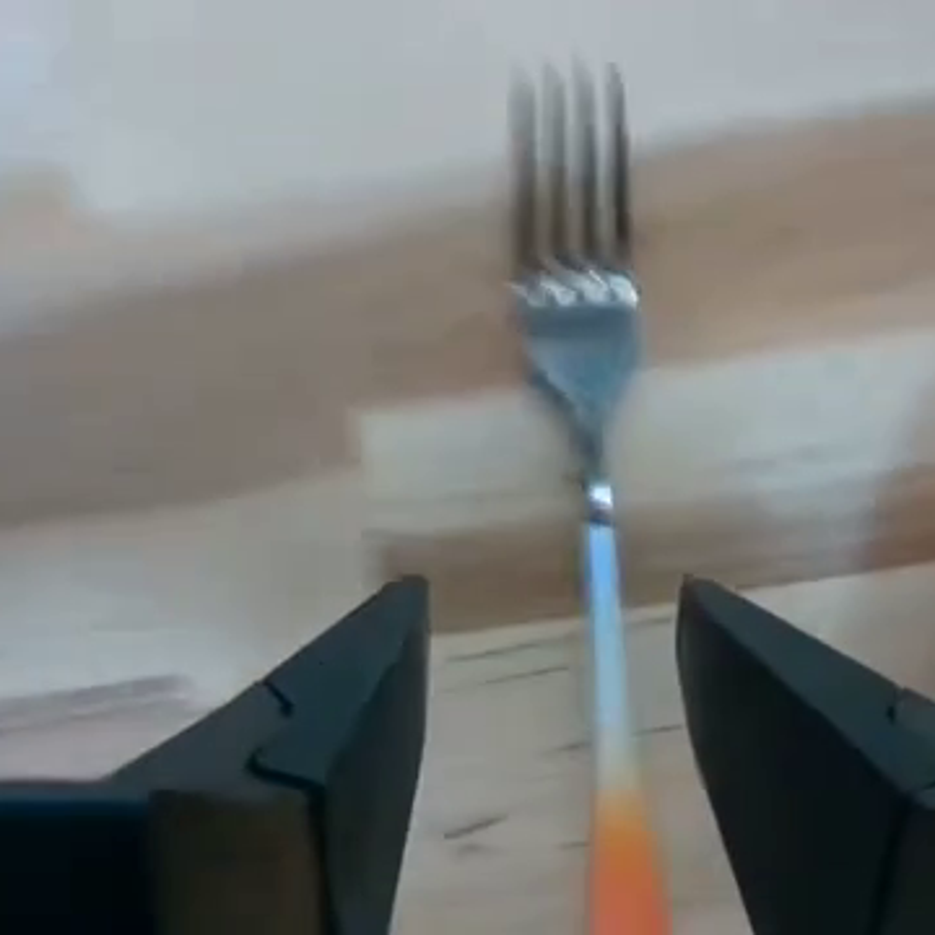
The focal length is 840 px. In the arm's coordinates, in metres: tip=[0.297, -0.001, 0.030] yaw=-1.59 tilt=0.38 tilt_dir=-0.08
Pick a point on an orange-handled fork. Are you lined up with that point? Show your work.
Orange-handled fork: at (583, 390)
Spot straight below the gripper: (538, 581)
Offset right in the image ≈ 0.009 m
Offset up in the image ≈ 0.037 m
Image right, in the arm's axes = (cos(yaw), sin(yaw)) = (cos(-1.59), sin(-1.59)) = (-0.019, -1.000)
Image up, in the arm's axes = (-sin(yaw), cos(yaw)) = (1.000, -0.019)
Move = offset right · image right + offset up · image up = 0.009 · (-0.019, -1.000) + 0.037 · (1.000, -0.019) = (0.037, -0.010) m
Target = tip + move = (0.297, -0.001) + (0.037, -0.010) = (0.334, -0.011) m
Distance to move = √(0.037² + (-0.010)²) = 0.038 m
Lined up (within 0.02 m)? 0.038 ≥ 0.02, so no
